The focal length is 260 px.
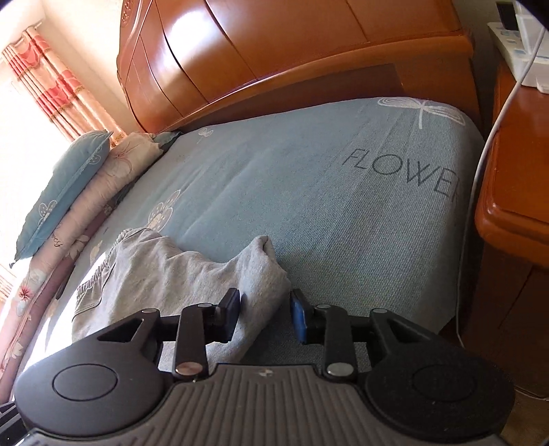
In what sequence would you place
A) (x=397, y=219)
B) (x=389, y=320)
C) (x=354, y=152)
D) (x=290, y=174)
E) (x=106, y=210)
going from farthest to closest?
(x=106, y=210) > (x=290, y=174) > (x=354, y=152) > (x=397, y=219) > (x=389, y=320)

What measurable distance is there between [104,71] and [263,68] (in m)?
2.298

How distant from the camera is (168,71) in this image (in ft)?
2.105

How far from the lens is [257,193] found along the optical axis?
0.878ft

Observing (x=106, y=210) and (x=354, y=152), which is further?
(x=106, y=210)

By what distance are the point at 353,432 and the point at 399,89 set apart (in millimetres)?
341

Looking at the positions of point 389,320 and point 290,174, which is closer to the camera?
point 389,320

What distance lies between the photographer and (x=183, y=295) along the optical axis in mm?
176

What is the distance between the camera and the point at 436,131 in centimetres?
17.3

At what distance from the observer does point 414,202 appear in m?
0.149

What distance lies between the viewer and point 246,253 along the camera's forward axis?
0.155 m

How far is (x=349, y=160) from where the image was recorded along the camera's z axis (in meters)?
0.215

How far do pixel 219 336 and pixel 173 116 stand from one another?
1.014 metres

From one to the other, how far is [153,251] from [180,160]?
0.478m

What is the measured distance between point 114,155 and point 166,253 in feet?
3.099

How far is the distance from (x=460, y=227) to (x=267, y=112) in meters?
0.443

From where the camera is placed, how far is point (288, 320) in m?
0.132

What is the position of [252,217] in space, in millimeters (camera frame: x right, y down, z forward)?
(-16, -17, 244)

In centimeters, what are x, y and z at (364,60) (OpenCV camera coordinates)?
(11.9, -21.7, 24.8)

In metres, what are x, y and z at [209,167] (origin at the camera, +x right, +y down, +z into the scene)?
(-0.103, -0.119, 0.430)

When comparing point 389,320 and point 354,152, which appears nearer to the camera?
point 389,320

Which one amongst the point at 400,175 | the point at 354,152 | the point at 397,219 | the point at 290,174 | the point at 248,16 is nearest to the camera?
the point at 397,219

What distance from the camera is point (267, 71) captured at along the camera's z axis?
389 mm
